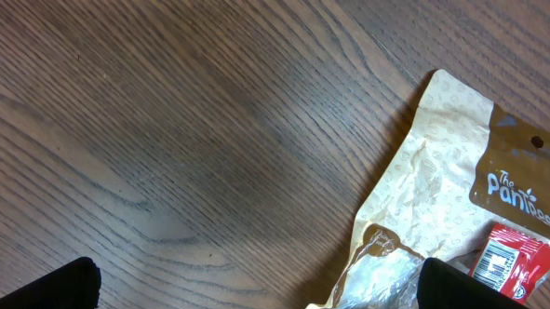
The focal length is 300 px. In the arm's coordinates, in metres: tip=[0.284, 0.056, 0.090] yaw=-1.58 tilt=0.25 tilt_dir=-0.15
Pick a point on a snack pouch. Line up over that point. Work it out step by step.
Snack pouch: at (464, 181)
Where the gripper would land: (246, 189)
Gap right in the image ≈ 0.123 m
Gap up in the image ≈ 0.012 m
Image right, in the arm's axes = (cos(yaw), sin(yaw)) = (cos(-1.58), sin(-1.58)) = (-0.009, -1.000)
Image up, in the arm's axes = (-sin(yaw), cos(yaw)) = (1.000, -0.009)
Move = gap right × image right + gap up × image up = 0.123 × (-0.009, -1.000) + 0.012 × (1.000, -0.009) = (0.011, -0.123) m
Target = tip + move = (0.284, 0.056) + (0.011, -0.123) = (0.295, -0.067) m
Length of the move = √(0.011² + (-0.123)²) = 0.123 m
Lined up already (within 0.02 m)? 0.123 ≥ 0.02, so no
